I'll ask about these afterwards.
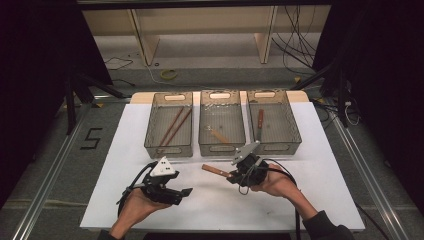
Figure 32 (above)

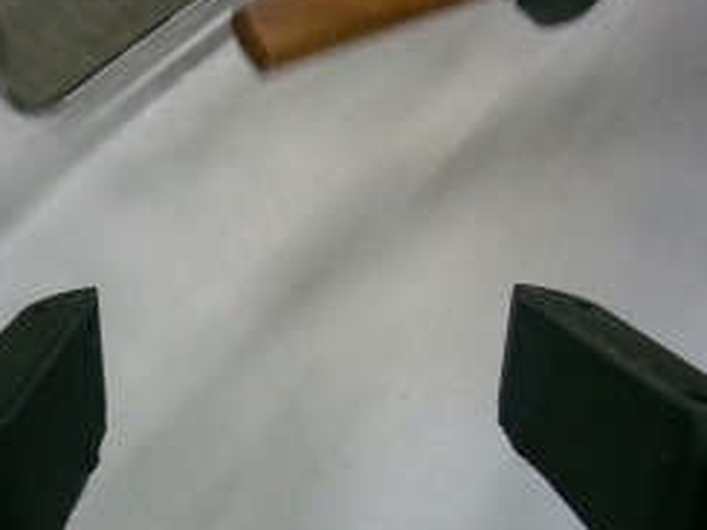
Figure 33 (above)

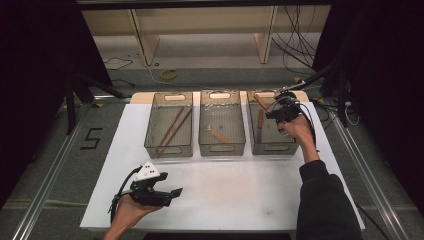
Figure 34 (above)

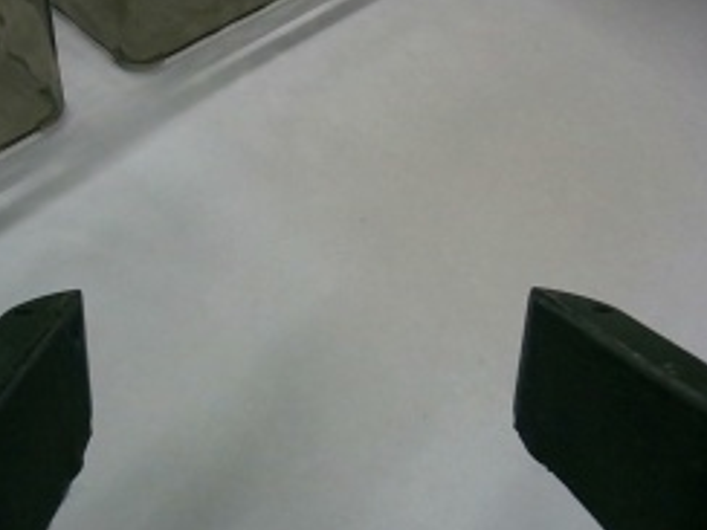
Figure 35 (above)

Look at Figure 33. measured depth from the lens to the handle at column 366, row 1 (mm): 149
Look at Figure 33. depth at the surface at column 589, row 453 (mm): 85
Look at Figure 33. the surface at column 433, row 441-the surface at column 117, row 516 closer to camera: surface at column 117, row 516
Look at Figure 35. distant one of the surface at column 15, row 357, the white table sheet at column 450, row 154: white table sheet at column 450, row 154
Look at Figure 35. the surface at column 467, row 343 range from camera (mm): 187
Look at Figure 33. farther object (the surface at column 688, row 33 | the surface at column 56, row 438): surface at column 688, row 33
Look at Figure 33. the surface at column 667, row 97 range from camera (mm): 265
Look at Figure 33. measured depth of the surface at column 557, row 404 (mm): 91
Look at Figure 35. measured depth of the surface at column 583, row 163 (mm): 246
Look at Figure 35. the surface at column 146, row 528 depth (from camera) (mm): 135
